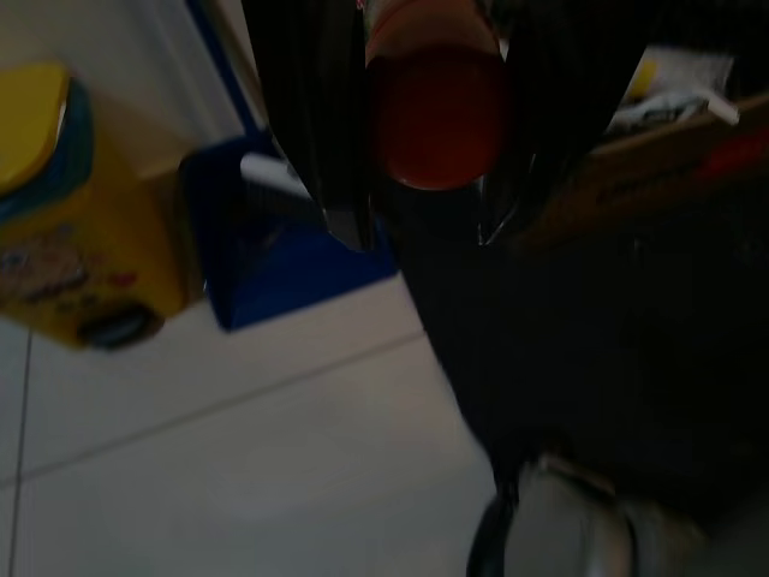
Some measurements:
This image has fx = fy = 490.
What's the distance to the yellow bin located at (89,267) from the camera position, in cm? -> 51.4 centimetres
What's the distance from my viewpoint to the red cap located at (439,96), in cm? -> 7.3 centimetres
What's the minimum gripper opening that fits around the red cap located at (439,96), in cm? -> 2.1 centimetres
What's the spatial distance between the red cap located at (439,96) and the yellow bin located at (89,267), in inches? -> 21.5 inches
